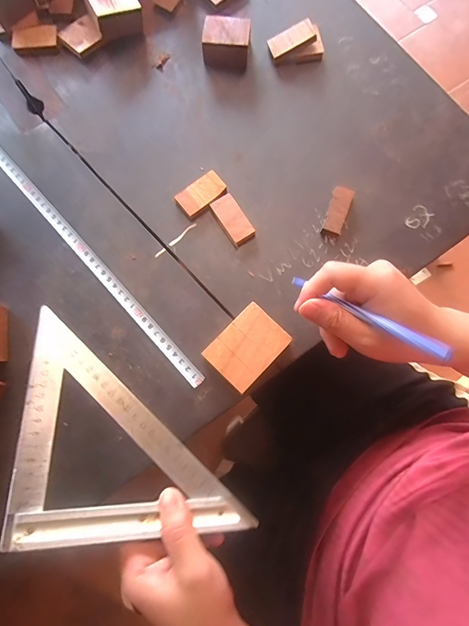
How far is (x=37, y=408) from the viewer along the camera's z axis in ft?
0.98

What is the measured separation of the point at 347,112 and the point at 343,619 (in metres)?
0.56

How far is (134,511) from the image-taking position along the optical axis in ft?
0.92

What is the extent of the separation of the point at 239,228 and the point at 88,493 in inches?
11.90

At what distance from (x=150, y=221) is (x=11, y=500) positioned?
0.946 ft

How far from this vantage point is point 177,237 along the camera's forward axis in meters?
0.40

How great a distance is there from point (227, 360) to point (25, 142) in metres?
0.36

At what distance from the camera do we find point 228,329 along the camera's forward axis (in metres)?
0.35

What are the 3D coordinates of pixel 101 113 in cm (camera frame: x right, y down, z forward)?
(-16.0, -24.0, 43.2)

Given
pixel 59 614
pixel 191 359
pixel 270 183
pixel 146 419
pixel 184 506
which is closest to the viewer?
pixel 184 506

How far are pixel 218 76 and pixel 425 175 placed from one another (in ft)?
0.91

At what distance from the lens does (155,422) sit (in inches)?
12.53

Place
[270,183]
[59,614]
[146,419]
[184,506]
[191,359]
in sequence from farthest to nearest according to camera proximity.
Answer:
[59,614]
[270,183]
[191,359]
[146,419]
[184,506]

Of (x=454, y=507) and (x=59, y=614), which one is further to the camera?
(x=59, y=614)

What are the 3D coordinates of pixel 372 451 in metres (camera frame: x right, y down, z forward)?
(0.165, 0.165, 0.427)

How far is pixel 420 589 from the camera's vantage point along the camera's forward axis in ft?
0.91

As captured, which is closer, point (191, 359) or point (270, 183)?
point (191, 359)

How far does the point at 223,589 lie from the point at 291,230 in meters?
0.33

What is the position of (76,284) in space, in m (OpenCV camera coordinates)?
(-0.172, -0.031, 0.388)

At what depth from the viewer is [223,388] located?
0.36m

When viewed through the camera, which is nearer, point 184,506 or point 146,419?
point 184,506

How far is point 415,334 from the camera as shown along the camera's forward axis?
25.1 centimetres

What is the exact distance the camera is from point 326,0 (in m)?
0.46
